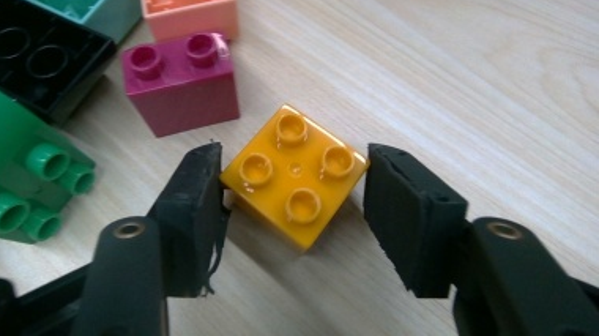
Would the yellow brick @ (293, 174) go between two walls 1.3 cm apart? no
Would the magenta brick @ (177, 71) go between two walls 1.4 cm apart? no
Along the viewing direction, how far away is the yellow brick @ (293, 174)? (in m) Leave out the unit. 0.086
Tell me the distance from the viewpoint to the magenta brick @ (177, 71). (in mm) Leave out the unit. 100
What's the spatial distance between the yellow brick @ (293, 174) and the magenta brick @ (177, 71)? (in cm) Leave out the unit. 4.6
